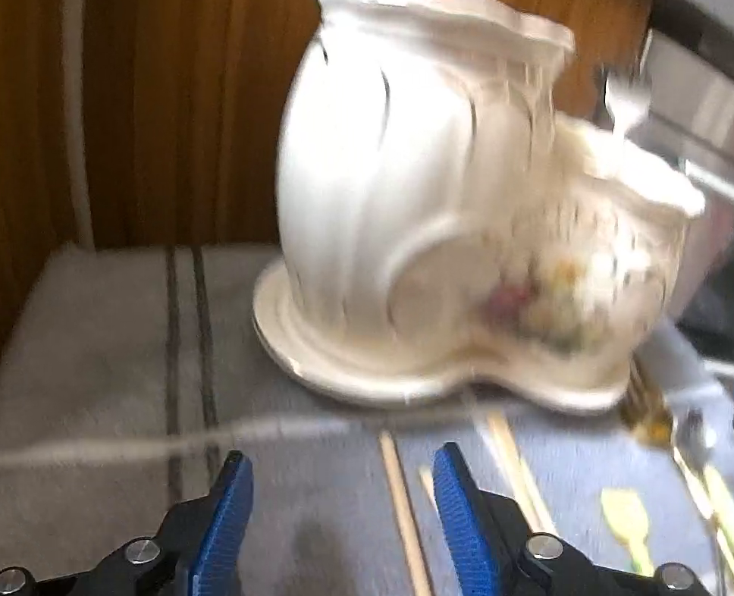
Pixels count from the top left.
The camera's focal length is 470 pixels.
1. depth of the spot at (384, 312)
15.0 centimeters
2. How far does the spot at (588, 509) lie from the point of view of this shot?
16.4 centimeters
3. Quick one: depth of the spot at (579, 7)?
29.4 centimeters
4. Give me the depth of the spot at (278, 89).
34.0 centimeters
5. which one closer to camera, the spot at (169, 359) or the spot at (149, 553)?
The spot at (149, 553)
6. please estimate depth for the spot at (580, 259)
14.9 centimeters
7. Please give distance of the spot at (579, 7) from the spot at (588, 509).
35.7 centimeters
